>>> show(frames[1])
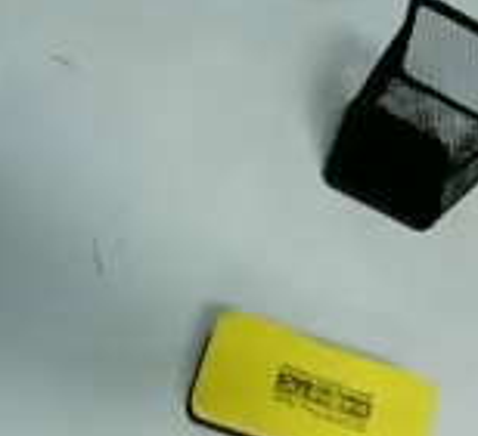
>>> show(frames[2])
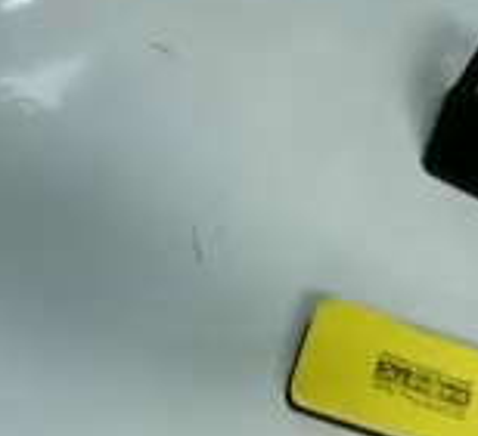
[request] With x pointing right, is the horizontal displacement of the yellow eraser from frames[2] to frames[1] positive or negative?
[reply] negative
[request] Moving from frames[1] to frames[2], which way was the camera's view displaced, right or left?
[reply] left
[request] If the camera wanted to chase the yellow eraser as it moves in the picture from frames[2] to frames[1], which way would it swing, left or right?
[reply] left
